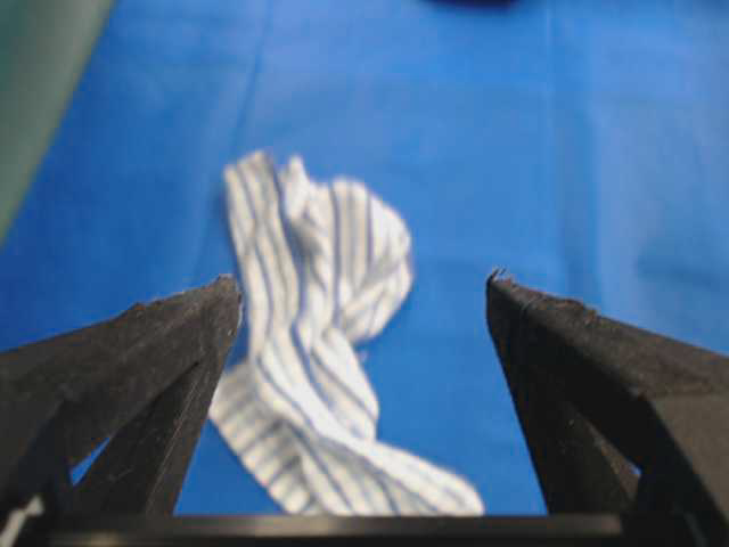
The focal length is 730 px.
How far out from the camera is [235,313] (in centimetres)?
16.6

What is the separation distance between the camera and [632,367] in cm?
10.0

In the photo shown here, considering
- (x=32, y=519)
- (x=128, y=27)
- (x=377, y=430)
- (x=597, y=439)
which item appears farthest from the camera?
(x=128, y=27)

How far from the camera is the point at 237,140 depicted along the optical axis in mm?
622

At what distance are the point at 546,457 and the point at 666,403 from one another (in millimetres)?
43

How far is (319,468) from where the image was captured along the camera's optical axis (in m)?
0.462

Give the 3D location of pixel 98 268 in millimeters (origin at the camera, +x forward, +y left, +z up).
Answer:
(548, 191, 0)

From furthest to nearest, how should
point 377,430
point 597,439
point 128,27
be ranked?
point 128,27
point 377,430
point 597,439

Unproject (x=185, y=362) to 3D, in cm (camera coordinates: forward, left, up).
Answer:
(13.3, 3.0, -1.7)

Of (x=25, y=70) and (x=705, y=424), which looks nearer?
(x=705, y=424)

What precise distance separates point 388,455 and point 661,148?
35.7 centimetres

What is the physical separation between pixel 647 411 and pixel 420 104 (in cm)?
58.2

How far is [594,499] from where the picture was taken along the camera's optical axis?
0.397 ft

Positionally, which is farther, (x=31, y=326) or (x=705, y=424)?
(x=31, y=326)

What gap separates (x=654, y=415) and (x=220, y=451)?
41.7 cm

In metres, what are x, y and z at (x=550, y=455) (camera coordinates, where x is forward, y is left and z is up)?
(0.128, -0.035, -0.033)

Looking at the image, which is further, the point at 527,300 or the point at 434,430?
the point at 434,430

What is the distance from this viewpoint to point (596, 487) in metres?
0.123

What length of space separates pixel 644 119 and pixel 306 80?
30.2 centimetres

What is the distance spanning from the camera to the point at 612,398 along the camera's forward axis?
3.78 inches

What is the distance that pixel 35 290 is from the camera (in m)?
0.537

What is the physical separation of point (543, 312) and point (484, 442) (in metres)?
0.366

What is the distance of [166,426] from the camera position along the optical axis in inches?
5.28
